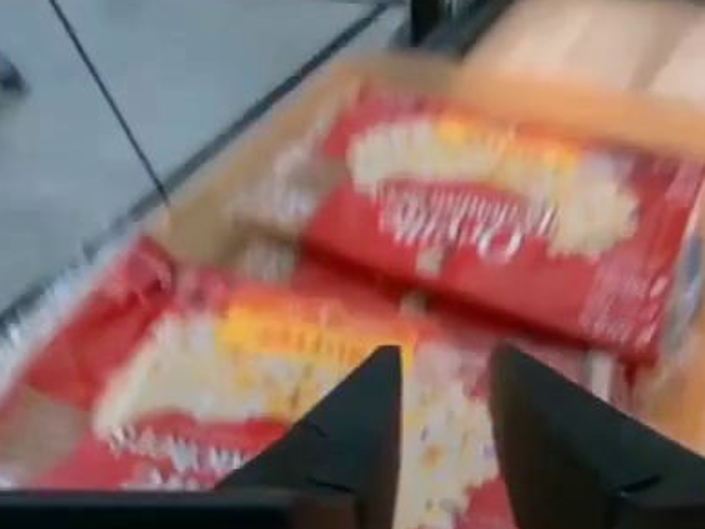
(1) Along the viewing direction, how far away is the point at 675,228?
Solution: Its depth is about 19.4 centimetres.
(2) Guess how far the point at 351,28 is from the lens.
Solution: 244.9 centimetres.
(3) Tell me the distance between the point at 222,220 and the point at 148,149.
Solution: Around 190.3 centimetres.
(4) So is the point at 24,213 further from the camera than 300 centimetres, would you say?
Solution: Nope
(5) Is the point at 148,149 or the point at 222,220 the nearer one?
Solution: The point at 222,220, by the look of it.
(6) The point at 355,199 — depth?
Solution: It's 22.6 centimetres away.
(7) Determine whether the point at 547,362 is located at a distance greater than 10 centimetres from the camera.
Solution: Yep
